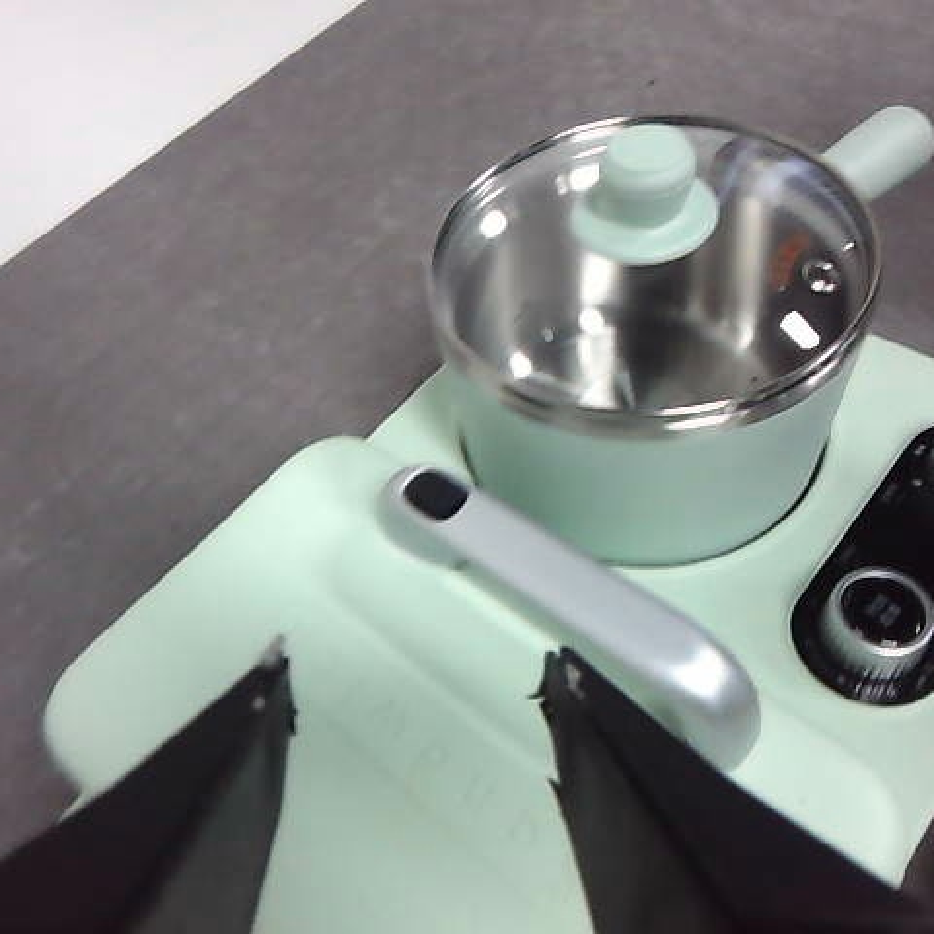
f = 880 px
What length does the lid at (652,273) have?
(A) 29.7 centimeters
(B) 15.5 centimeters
B
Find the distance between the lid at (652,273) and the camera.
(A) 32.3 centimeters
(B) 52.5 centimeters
A
